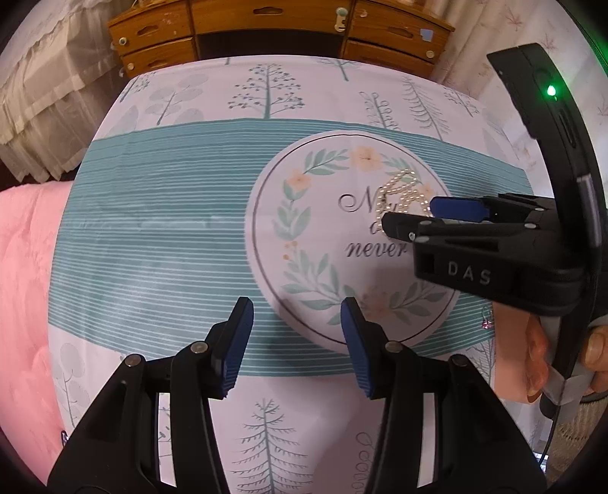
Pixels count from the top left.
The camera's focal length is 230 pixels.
Prompt: Distance from camera: which is greater, the small dark trinket near x=486, y=323 or the spot at pixel x=379, y=108?
Response: spot at pixel x=379, y=108

Prompt: If you stretched a string from the pearls near x=399, y=186 straight to the spot at pixel x=377, y=273, how long would it be? Give it in cm. Just the number.
Response: 8.7

Prompt: Between the pearls near x=399, y=186 and the spot at pixel x=377, y=273, which is further from where the shot was taken?
Response: pearls near x=399, y=186

